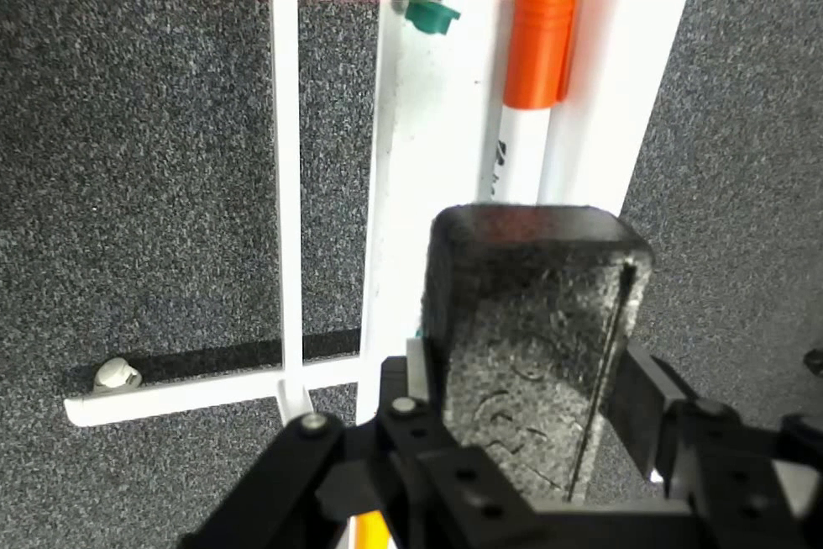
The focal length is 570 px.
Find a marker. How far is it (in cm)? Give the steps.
Position in the image: (535, 85)
Edges: (504, 96), (555, 103)
Apparent span = √((555 − 504)² + (103 − 96)²) = 51 px
Actual span ≈ 1.7 cm
Depth = focal length × actual span ÷ apparent span = 570 × 1.7 ÷ 51 = 19.0 cm
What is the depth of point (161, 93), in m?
0.87
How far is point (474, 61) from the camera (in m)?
0.18
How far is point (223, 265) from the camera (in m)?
1.05
